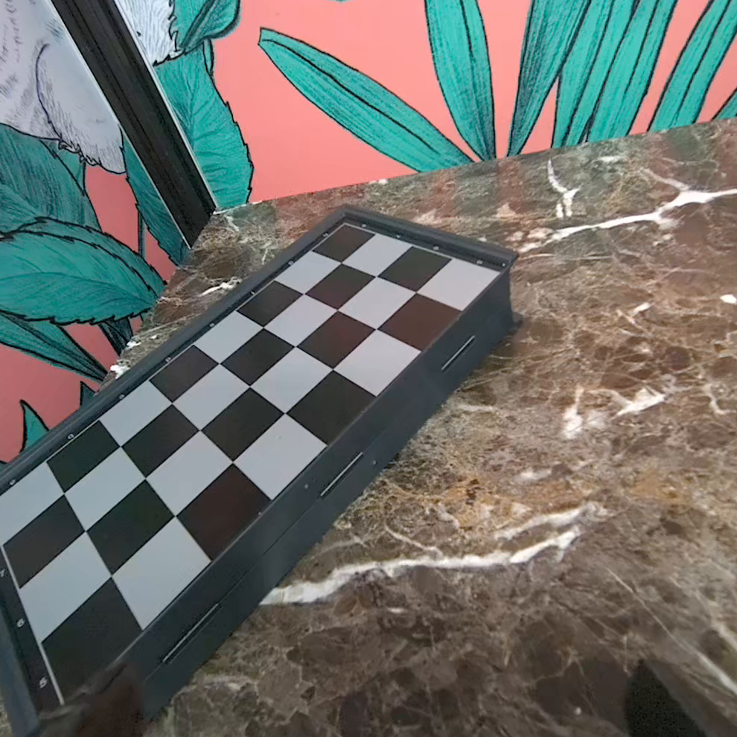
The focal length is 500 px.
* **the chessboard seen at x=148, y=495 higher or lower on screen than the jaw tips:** higher
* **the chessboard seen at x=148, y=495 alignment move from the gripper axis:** left: 3.7 inches, down: 1.3 inches
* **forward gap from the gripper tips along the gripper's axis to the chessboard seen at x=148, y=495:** 4.0 inches
